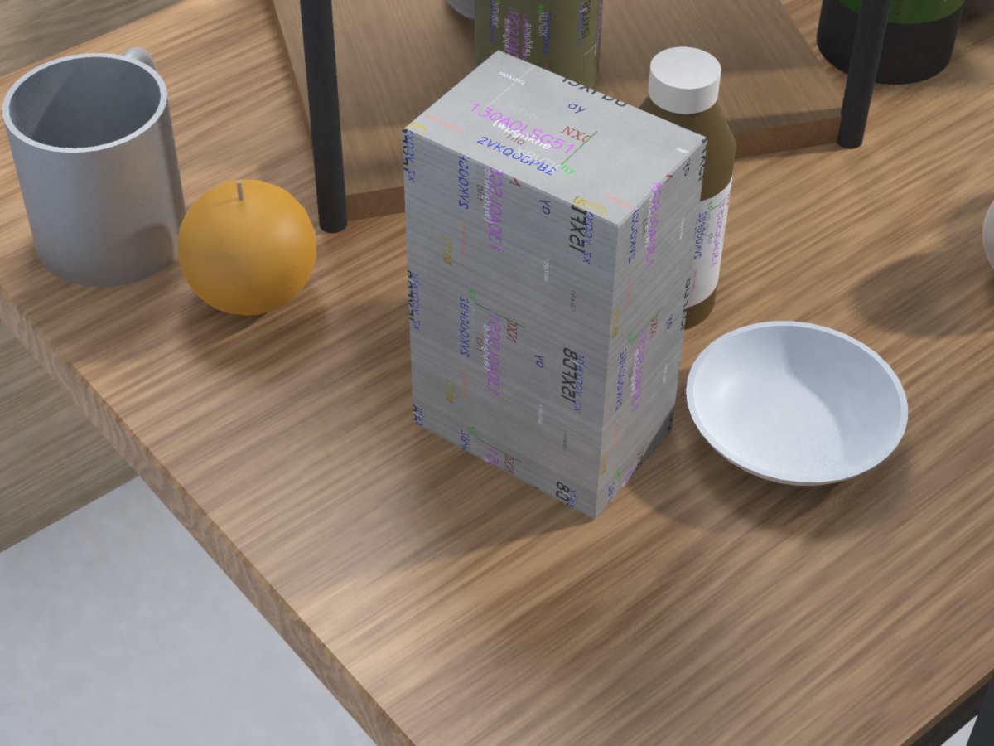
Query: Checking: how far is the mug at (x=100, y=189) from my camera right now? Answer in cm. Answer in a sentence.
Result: I'd say 78.4 centimetres.
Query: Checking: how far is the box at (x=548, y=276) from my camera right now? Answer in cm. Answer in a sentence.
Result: I'd say 64.9 centimetres.
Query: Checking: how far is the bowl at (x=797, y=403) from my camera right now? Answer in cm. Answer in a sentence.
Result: I'd say 77.2 centimetres.
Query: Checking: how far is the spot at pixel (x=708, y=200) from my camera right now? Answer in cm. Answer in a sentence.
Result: I'd say 75.4 centimetres.
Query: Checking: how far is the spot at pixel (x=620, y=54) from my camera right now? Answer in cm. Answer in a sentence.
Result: I'd say 93.2 centimetres.
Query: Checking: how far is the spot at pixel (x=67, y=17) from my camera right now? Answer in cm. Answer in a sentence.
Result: I'd say 136.4 centimetres.
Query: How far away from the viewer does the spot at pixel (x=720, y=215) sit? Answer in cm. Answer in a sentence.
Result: It's roughly 76.9 centimetres from the lens.
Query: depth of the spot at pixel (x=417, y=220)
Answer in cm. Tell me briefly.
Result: Maybe 67.6 centimetres.
